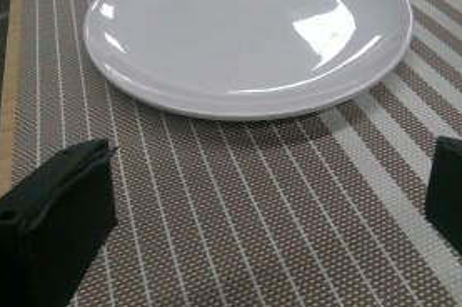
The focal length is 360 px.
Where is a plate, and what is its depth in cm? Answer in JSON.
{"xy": [246, 22], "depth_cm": 23.8}
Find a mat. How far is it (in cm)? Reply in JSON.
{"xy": [252, 216], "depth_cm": 15.2}
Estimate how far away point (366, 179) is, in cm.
16.2
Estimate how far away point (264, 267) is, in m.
0.138
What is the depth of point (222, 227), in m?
0.150
